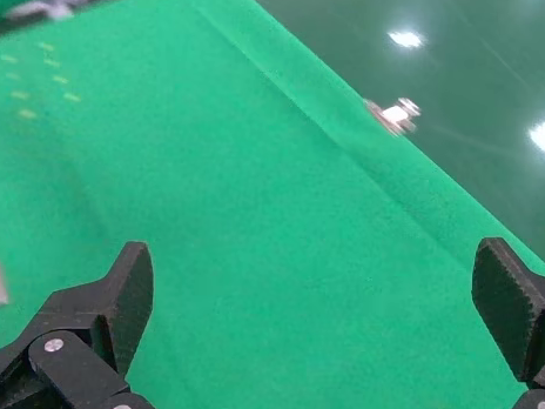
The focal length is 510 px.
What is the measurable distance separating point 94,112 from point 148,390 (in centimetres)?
45.5

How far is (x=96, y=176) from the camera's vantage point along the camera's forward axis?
70.6 cm

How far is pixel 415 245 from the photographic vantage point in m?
0.57

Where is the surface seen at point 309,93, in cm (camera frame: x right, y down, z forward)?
(5.4, -16.0, 74.9)

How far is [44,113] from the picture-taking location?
0.81 metres

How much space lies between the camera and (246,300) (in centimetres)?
56.0

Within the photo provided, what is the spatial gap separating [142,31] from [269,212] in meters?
0.48

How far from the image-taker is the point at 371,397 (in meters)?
0.48

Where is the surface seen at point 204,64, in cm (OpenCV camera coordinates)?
(-10.8, -22.4, 83.0)

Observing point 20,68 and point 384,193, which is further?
point 20,68

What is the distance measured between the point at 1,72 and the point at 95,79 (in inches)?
7.39

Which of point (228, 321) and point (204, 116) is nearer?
point (228, 321)

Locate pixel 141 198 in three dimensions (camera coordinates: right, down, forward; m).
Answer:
(-0.170, -0.008, 0.671)

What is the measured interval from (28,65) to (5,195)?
1.015ft

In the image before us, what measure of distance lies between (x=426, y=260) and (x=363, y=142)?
19.2 centimetres

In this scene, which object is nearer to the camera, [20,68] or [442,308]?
[442,308]

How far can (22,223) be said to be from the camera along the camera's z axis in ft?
2.18

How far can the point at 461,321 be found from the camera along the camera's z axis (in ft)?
1.67

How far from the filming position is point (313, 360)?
0.51 metres

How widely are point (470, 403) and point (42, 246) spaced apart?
518 millimetres

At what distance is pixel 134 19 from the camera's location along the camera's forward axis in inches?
37.20
